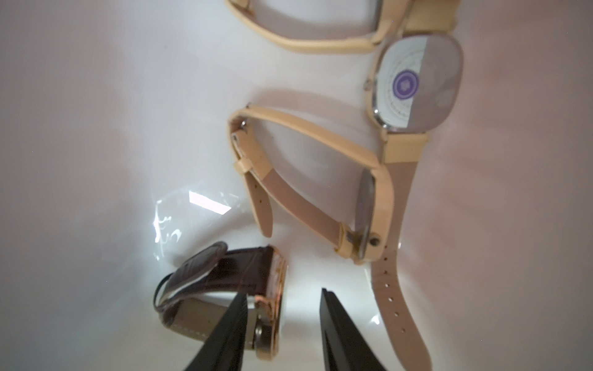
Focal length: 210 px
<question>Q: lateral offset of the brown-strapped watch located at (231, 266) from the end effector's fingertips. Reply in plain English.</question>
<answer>About 2.5 centimeters left, I think.</answer>
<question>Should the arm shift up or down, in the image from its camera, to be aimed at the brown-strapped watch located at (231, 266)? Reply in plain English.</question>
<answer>Camera frame says up.</answer>
